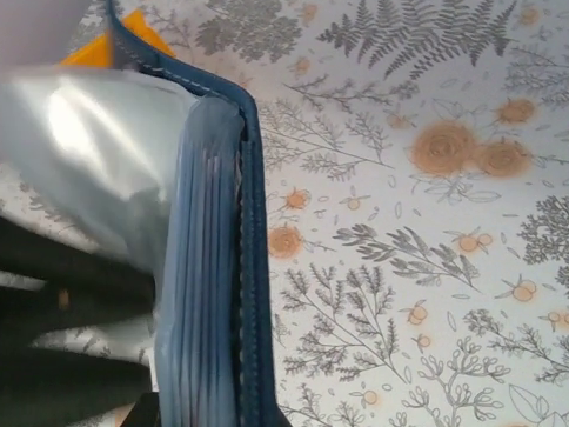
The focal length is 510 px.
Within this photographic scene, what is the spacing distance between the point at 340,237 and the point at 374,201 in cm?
3.8

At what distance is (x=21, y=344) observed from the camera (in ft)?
0.310

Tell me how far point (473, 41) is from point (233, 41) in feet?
0.727

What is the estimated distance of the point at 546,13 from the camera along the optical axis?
428 millimetres

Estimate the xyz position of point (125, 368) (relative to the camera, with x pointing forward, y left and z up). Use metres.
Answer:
(0.104, 0.034, -0.034)

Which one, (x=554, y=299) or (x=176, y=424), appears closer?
(x=176, y=424)

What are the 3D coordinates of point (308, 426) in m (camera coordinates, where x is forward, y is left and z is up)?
(0.373, -0.017, -0.158)

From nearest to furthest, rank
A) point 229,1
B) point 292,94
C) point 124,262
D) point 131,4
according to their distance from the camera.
1. point 124,262
2. point 292,94
3. point 229,1
4. point 131,4

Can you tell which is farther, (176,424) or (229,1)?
(229,1)

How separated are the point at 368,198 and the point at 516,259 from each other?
11.2 cm

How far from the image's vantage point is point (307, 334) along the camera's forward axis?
397 millimetres

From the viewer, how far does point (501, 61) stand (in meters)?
0.425

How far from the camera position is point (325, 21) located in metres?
0.493

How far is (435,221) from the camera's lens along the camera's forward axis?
39.8 centimetres

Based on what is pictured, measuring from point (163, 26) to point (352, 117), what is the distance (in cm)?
25.8

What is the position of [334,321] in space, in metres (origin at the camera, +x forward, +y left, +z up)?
(0.394, -0.037, -0.083)

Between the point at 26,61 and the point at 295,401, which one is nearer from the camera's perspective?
the point at 295,401

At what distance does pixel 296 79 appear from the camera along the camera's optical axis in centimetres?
48.1

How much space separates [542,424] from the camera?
1.100ft

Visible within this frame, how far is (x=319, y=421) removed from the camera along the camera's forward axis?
14.66 inches

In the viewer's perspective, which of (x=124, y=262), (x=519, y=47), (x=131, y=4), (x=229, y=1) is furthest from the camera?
(x=131, y=4)

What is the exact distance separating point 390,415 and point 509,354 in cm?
8.7
